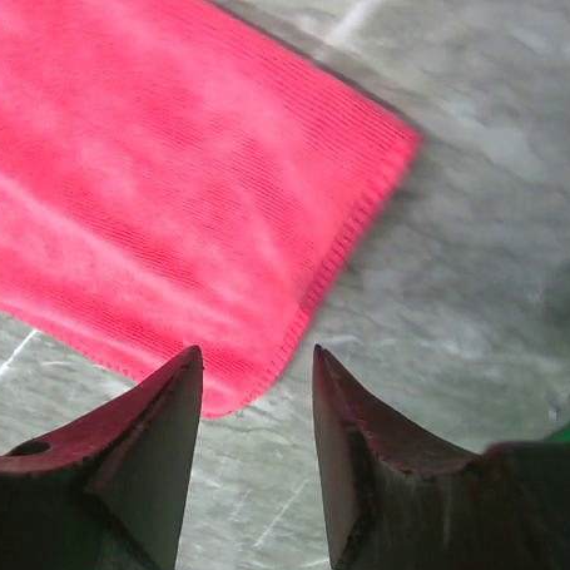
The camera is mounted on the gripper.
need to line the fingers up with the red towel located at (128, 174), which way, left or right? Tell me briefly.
Left, as far as I can tell.
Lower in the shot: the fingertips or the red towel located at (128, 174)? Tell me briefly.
In the shot, the fingertips appear lower than the red towel located at (128, 174).
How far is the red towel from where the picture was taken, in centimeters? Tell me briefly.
16.0 cm.
